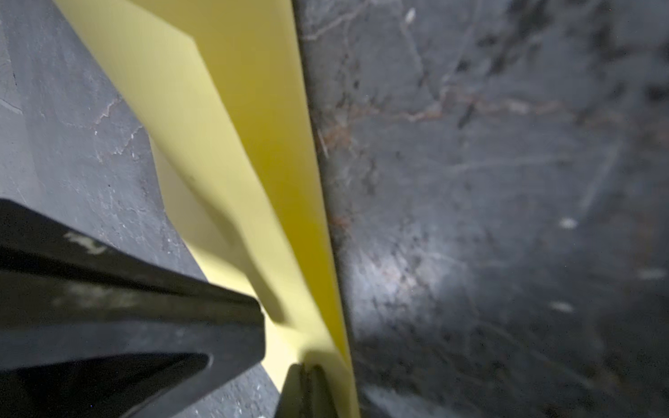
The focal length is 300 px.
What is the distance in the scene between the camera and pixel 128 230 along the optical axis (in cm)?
18.4

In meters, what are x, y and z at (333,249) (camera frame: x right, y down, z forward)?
(-0.001, 0.010, 0.081)

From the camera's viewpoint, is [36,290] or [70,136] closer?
[36,290]

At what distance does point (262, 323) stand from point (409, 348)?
0.123ft

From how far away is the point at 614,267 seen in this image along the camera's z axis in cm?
4.8

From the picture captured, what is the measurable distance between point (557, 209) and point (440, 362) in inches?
1.50

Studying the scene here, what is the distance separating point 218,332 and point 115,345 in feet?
0.07

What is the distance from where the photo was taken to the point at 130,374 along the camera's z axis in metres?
0.08

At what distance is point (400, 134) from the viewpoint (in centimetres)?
6.3

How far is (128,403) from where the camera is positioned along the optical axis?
0.242ft

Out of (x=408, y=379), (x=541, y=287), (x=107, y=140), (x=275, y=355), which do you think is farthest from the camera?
(x=107, y=140)

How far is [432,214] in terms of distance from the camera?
63 millimetres

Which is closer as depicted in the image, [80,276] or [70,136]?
[80,276]

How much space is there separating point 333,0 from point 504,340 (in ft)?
0.24

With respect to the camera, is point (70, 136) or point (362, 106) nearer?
point (362, 106)

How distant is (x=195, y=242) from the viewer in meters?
0.13

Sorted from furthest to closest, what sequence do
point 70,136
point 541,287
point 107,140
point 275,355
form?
point 70,136
point 107,140
point 275,355
point 541,287

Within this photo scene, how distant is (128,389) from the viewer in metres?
0.08

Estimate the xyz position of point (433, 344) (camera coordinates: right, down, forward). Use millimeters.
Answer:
(21, 28, 69)

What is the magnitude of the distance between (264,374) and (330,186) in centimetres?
8.2

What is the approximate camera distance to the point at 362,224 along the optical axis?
73 mm

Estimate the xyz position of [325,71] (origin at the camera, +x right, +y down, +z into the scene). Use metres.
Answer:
(-0.002, -0.030, 0.070)

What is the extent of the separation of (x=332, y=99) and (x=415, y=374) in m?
0.06
